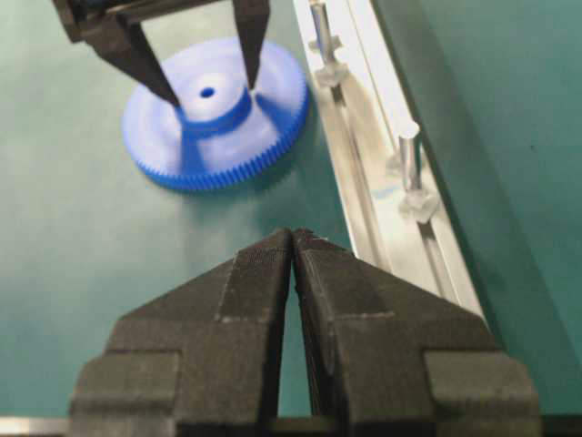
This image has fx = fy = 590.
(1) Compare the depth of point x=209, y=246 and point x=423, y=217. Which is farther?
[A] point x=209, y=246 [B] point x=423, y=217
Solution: [A]
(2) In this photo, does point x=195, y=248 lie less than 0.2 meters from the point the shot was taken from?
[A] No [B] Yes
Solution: [A]
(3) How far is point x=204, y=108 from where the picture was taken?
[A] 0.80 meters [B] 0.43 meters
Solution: [B]
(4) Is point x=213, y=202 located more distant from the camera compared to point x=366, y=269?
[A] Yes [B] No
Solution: [A]
